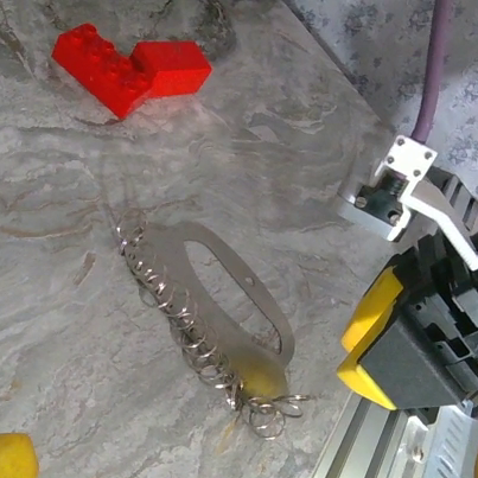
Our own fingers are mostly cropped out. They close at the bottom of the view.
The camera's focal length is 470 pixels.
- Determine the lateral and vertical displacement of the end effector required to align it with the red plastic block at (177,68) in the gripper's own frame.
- left by 5.9 centimeters, up by 6.9 centimeters
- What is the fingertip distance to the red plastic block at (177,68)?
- 33.3 centimeters
